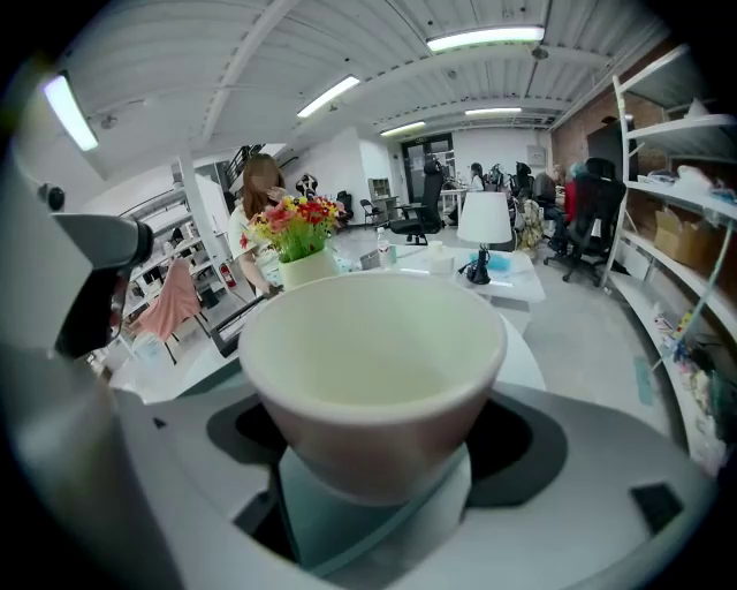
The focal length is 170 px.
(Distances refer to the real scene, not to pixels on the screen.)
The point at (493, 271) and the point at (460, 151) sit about 207 inches from each other.
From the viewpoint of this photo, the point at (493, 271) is 29 inches away.
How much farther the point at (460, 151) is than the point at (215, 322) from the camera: 79 inches.
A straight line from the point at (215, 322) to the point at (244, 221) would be 72 inches long.
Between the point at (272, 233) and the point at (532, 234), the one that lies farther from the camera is the point at (532, 234).
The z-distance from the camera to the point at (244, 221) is 29 inches.
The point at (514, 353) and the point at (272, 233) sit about 15 inches from each other.
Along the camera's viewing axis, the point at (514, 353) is 6 inches out.
